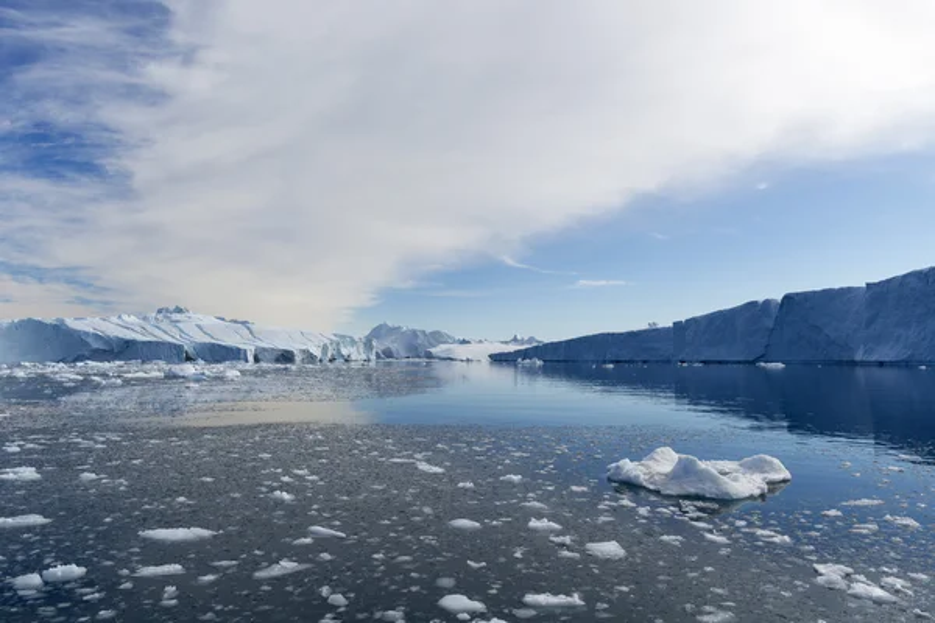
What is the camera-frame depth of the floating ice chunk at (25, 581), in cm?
551.2
